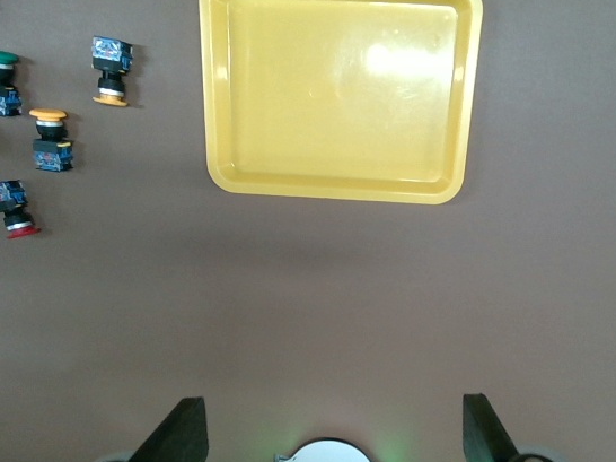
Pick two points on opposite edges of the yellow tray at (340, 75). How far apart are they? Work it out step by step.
Physical size ≈ 32.8 cm
Edges: (203, 78), (471, 91)
Size in the image = √((471 − 203)² + (91 − 78)²) = 268 px
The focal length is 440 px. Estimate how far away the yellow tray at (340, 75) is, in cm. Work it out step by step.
Depth = focal length × physical size ÷ size in the image = 440 × 32.8 ÷ 268 = 53.9 cm
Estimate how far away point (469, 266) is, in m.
0.615
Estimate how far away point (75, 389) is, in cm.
71.2
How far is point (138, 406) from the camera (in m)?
0.714
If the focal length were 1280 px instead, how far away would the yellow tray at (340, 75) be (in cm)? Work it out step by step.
Depth = focal length × physical size ÷ size in the image = 1280 × 32.8 ÷ 268 = 156.7 cm
